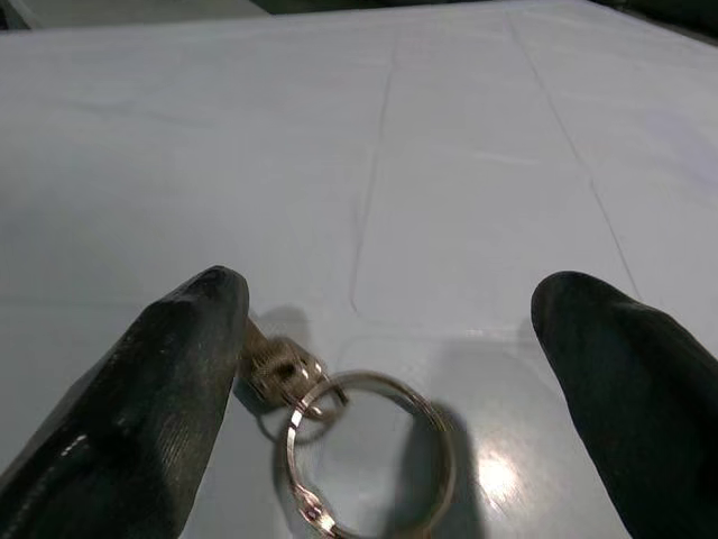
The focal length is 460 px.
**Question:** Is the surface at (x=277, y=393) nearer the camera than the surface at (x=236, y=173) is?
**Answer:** Yes.

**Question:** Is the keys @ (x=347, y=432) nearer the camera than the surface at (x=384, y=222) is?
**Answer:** Yes.

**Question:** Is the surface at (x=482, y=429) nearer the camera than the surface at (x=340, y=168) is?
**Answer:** Yes.

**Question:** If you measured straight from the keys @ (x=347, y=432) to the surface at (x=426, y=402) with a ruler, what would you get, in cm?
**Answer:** Roughly 2.3 cm.

